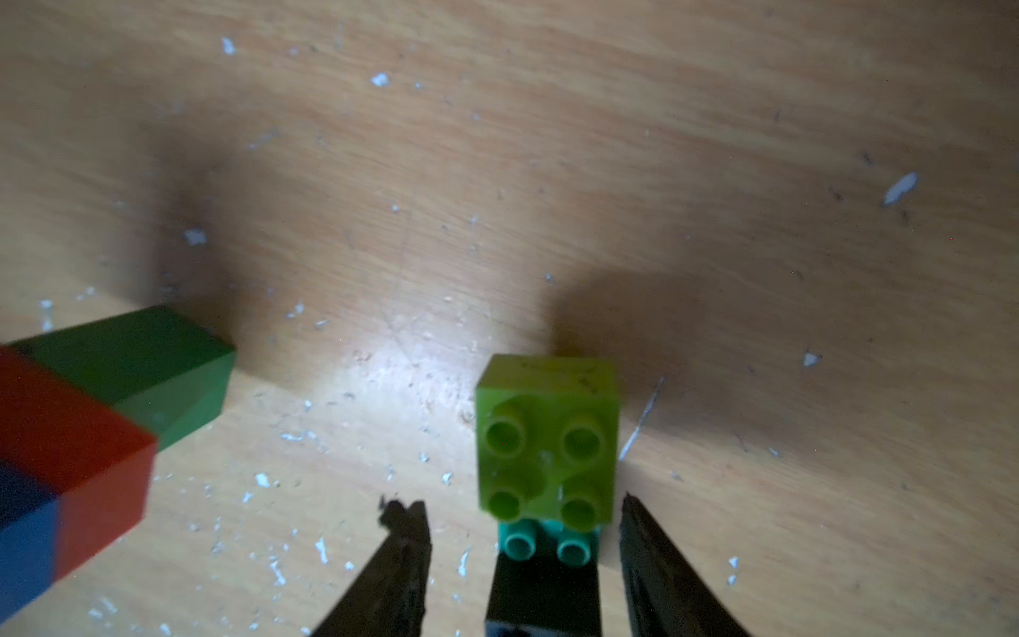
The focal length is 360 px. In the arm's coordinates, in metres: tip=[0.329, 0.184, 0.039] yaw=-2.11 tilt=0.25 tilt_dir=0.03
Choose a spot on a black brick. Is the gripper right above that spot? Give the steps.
Black brick: at (543, 596)
Going straight down, the gripper lands at: (529, 449)
Offset right in the picture ≈ 0.007 m
Offset up in the picture ≈ -0.021 m
Picture right, in the arm's axes = (cos(yaw), sin(yaw)) = (cos(-2.11), sin(-2.11)) = (-0.513, -0.858)
Picture up, in the arm's axes = (-sin(yaw), cos(yaw)) = (0.858, -0.513)
Move = offset right · picture right + offset up · picture up = 0.007 · (-0.513, -0.858) + (-0.021) · (0.858, -0.513) = (-0.022, 0.005) m
New position = tip + move = (0.329, 0.184) + (-0.022, 0.005) = (0.307, 0.189) m
Length of the move = √((-0.022)² + 0.005²) = 0.023 m
Lined up (within 0.02 m)? 0.023 ≥ 0.02, so no
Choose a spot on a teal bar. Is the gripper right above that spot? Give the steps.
Teal bar: at (546, 547)
Going straight down, the gripper lands at: (529, 449)
Offset right in the picture ≈ 0.008 m
Offset up in the picture ≈ -0.015 m
Picture right, in the arm's axes = (cos(yaw), sin(yaw)) = (cos(-2.11), sin(-2.11)) = (-0.513, -0.858)
Picture up, in the arm's axes = (-sin(yaw), cos(yaw)) = (0.858, -0.513)
Move = offset right · picture right + offset up · picture up = 0.008 · (-0.513, -0.858) + (-0.015) · (0.858, -0.513) = (-0.017, 0.001) m
New position = tip + move = (0.329, 0.184) + (-0.017, 0.001) = (0.312, 0.185) m
Length of the move = √((-0.017)² + 0.001²) = 0.017 m
Lined up (within 0.02 m)? 0.017 < 0.02, so yes
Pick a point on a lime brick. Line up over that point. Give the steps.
Lime brick: at (546, 437)
Going straight down, the gripper lands at: (529, 449)
Offset right in the picture ≈ 0.008 m
Offset up in the picture ≈ 0.030 m
Picture right, in the arm's axes = (cos(yaw), sin(yaw)) = (cos(-2.11), sin(-2.11)) = (-0.513, -0.858)
Picture up, in the arm's axes = (-sin(yaw), cos(yaw)) = (0.858, -0.513)
Move = offset right · picture right + offset up · picture up = 0.008 · (-0.513, -0.858) + 0.030 · (0.858, -0.513) = (0.022, -0.022) m
New position = tip + move = (0.329, 0.184) + (0.022, -0.022) = (0.351, 0.162) m
Length of the move = √(0.022² + (-0.022)²) = 0.031 m
Lined up before moving (within 0.02 m)? 0.031 ≥ 0.02, so no
